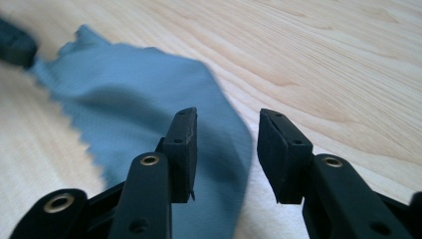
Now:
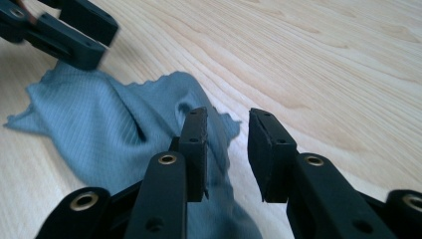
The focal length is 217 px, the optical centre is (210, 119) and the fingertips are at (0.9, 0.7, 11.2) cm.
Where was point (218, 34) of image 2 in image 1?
[206, 19]
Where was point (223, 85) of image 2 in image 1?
[213, 66]
